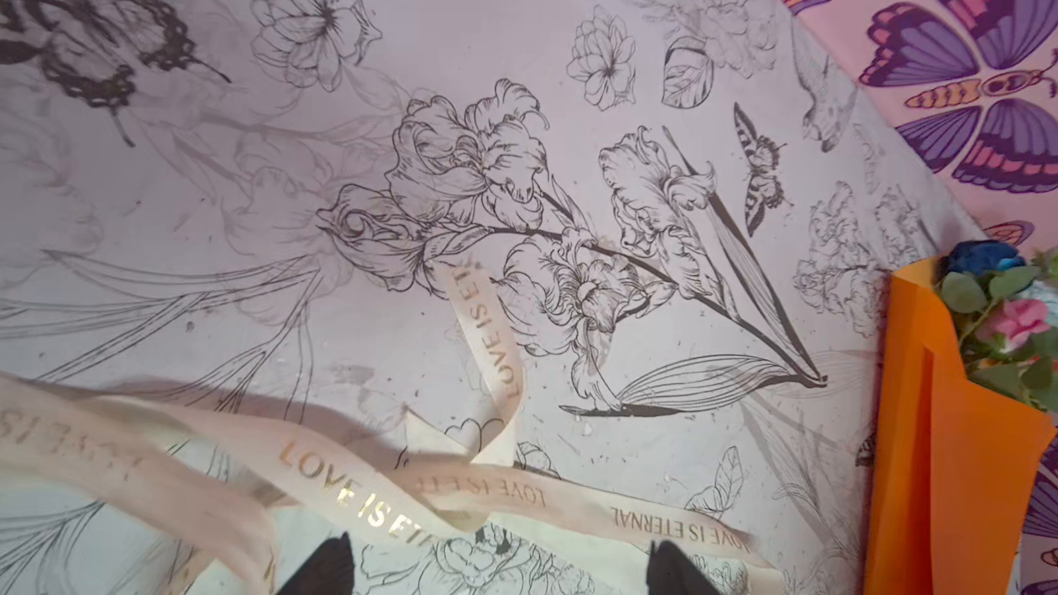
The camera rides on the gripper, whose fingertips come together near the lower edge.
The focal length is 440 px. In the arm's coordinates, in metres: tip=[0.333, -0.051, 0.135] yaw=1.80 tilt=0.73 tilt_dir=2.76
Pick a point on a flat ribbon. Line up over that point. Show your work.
Flat ribbon: pixel (370, 503)
Going straight down, the gripper lands at: (378, 471)
Gap right in the picture ≈ -0.003 m
Gap up in the picture ≈ -0.013 m
Picture right, in the arm's axes = (cos(yaw), sin(yaw)) = (cos(1.80), sin(1.80)) = (-0.227, 0.974)
Picture up, in the arm's axes = (-sin(yaw), cos(yaw)) = (-0.974, -0.227)
Move = gap right * picture right + gap up * picture up = -0.003 * (-0.227, 0.974) + (-0.013) * (-0.974, -0.227) = (0.013, 0.000) m
New position = tip + move = (0.333, -0.051) + (0.013, 0.000) = (0.346, -0.051) m
Length of the move = sqrt(0.013^2 + 0.000^2) = 0.013 m
Lined up to begin with (within 0.02 m)? 0.013 < 0.02, so yes
